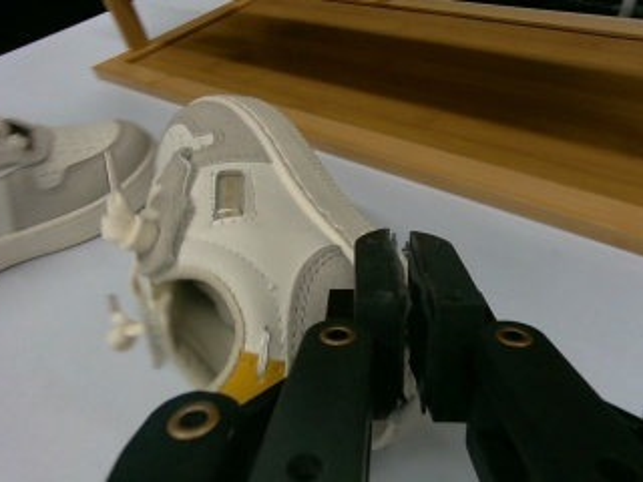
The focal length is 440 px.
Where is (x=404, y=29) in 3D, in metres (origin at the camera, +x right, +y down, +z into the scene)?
(0.071, -0.180, 0.365)

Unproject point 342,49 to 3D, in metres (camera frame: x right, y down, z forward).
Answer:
(0.018, -0.157, 0.355)

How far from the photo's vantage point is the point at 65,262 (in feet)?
0.76

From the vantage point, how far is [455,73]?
300 millimetres

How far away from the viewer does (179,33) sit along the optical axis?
42.5 cm

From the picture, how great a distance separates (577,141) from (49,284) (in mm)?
283

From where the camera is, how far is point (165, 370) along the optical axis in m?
0.18

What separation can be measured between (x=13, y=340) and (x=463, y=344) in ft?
0.67

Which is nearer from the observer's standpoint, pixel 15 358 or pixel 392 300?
pixel 392 300

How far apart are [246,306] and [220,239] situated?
1.08 inches

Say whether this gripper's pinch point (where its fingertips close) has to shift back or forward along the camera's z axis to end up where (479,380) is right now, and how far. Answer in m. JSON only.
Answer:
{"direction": "back", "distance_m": 0.037}

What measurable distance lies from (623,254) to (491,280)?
5.9cm

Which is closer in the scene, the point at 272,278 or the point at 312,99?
the point at 272,278

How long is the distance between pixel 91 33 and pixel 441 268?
529mm

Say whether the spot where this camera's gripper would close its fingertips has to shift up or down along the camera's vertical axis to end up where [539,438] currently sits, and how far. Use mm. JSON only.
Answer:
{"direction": "down", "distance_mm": 17}

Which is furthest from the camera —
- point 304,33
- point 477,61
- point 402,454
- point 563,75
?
point 304,33

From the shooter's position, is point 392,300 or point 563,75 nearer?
point 392,300

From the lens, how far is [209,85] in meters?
0.34

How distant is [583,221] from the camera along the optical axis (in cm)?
18.3

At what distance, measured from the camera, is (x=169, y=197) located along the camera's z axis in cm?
14.7

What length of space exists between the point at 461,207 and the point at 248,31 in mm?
302

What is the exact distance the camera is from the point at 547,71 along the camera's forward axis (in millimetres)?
284

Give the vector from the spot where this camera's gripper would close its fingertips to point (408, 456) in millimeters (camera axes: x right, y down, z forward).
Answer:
(9, 63, 27)

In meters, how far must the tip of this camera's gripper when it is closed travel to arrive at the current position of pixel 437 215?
0.11

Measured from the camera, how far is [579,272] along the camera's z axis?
0.573ft

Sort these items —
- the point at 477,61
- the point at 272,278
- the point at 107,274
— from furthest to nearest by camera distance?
1. the point at 477,61
2. the point at 107,274
3. the point at 272,278

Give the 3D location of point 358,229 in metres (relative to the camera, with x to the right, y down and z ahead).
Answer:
(0.011, -0.003, 0.130)
